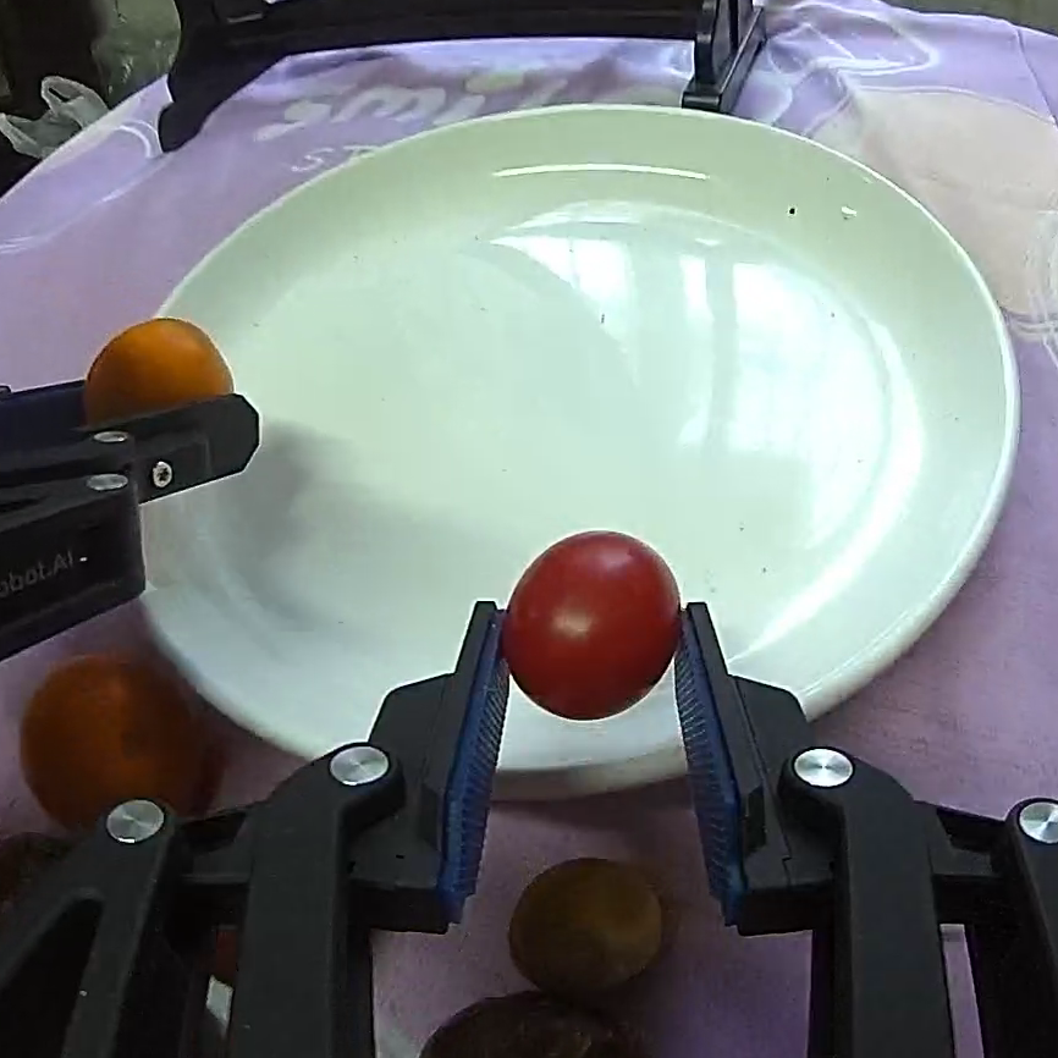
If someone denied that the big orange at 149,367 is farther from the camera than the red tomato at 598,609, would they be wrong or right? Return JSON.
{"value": "wrong"}
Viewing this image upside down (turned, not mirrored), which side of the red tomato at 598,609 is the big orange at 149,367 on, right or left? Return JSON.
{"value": "right"}
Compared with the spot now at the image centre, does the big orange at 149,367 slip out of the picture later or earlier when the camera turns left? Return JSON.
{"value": "later"}
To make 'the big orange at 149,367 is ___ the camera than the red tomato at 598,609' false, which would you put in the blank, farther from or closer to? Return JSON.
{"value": "closer to"}
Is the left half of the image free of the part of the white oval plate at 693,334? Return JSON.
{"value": "yes"}
